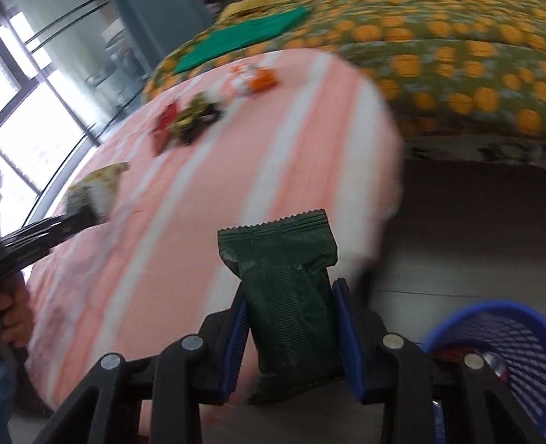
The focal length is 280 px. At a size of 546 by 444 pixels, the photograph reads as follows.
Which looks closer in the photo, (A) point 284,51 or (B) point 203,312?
(B) point 203,312

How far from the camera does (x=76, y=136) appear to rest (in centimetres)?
260.7

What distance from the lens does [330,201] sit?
0.20m

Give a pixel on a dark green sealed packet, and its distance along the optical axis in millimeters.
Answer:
(289, 287), 108 millimeters

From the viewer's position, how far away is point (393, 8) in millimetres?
439

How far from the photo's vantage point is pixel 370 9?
0.46 m

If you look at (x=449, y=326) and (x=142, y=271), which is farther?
(x=449, y=326)

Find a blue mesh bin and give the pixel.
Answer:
(509, 349)

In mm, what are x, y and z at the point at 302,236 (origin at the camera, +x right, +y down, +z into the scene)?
(13, 6, 122)

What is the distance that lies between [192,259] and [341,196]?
132 mm

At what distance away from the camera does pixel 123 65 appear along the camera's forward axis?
7.020 ft

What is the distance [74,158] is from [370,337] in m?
3.49

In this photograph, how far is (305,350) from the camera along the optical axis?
102 millimetres

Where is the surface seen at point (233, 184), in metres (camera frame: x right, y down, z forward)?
(-0.038, -0.037, 0.264)

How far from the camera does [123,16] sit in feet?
4.07

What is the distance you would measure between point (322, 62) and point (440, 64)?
0.21 m

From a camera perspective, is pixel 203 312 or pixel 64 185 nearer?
pixel 203 312

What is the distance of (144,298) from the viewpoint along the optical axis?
0.22 metres

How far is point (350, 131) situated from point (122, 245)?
273 millimetres
